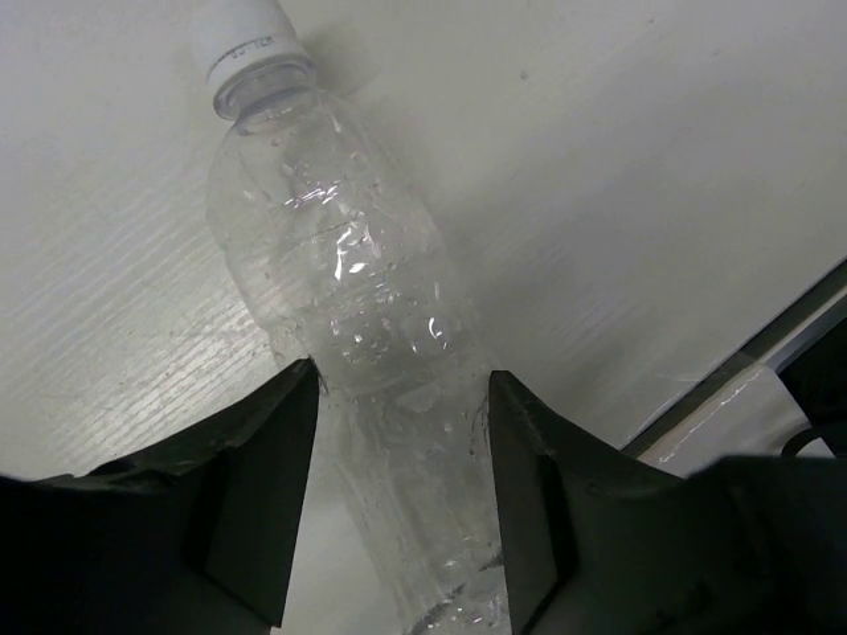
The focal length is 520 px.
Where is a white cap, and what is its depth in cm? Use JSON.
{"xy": [236, 33], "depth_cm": 14.3}
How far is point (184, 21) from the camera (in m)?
0.181
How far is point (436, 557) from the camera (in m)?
0.199
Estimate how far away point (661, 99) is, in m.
0.198
